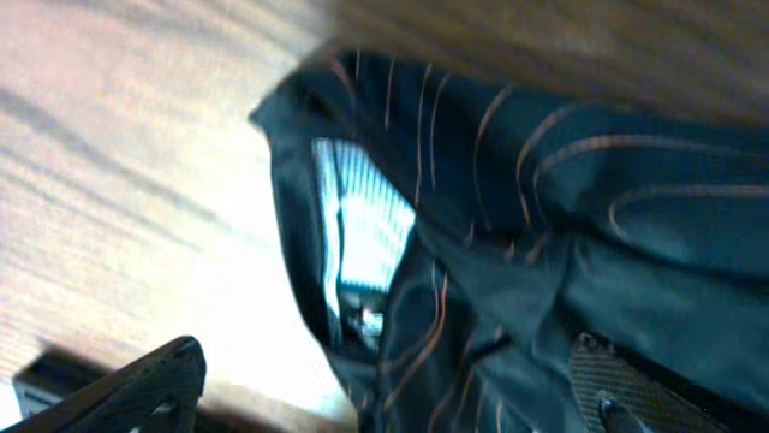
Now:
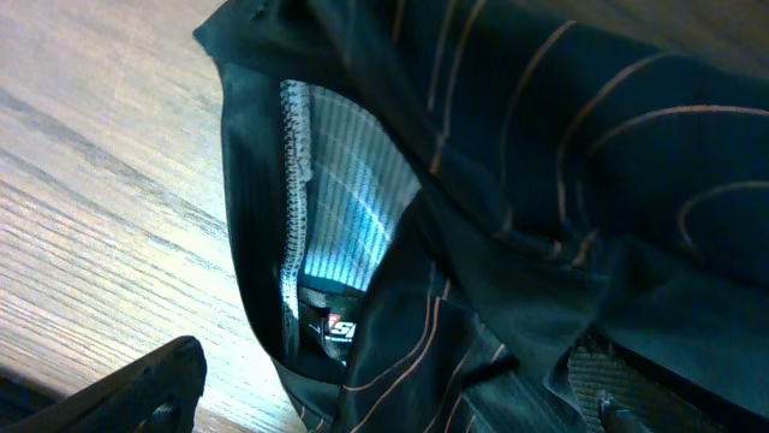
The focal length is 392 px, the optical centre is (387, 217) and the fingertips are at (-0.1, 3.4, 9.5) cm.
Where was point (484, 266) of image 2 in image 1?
[466, 267]
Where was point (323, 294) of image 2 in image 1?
[358, 292]
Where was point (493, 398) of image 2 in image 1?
[498, 368]
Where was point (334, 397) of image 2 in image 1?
[373, 376]
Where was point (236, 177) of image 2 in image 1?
[284, 212]
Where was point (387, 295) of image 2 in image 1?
[403, 291]
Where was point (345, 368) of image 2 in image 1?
[378, 351]
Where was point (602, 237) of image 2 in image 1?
[552, 236]
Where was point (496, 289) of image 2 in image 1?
[479, 282]
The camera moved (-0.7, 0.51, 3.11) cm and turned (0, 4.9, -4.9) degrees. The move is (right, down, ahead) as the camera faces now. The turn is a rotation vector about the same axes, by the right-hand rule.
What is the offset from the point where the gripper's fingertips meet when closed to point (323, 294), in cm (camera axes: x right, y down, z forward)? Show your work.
Match in image 1: (358, 292)
Lens distortion: small
With the camera's turn undone = (358, 292) rotated by (0, -4.9, 4.9) degrees = (318, 289)
Parallax in x = 318 - 323 = -5 px, too small to triangulate
Depth by eye: about 12.2 cm
Right of the camera = (x - centre x) * depth / focal length = (323 - 387) * 12.2 / 392 = -2.0 cm
Down from the camera = (y - centre y) * depth / focal length = (294 - 217) * 12.2 / 392 = 2.4 cm
Offset = (right, down, depth) - fingertips = (-2.0, 2.4, 12.2) - (-0.1, 3.4, 9.5) = (-1.9, -1.0, 2.7) cm
If I closed now, would that point be between the fingertips? no
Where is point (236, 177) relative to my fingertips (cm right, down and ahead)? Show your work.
Match in image 1: (284, 212)
Lens distortion: small
With the camera's turn undone = (284, 212) rotated by (0, -4.9, 4.9) degrees = (248, 201)
Parallax in y = 201 - 177 = 24 px
Pixels from centre = 201 - 217 = -16 px
Depth = (focal length * move down - pixels from centre * move ahead) / parallax = (392 * 0.51 - (-16) * 3.11) / 24 = (199.92 - (-49.76)) / 24 = 249.68 / 24 = 10.4 cm
Right of the camera = (x - centre x) * depth / focal length = (236 - 387) * 10.4 / 392 = -4.0 cm
Down from the camera = (y - centre y) * depth / focal length = (177 - 217) * 10.4 / 392 = -1.1 cm
Offset = (right, down, depth) - fingertips = (-4.0, -1.1, 10.4) - (-0.1, 3.4, 9.5) = (-3.9, -4.5, 0.9) cm
If I closed now, would that point be between the fingertips? no
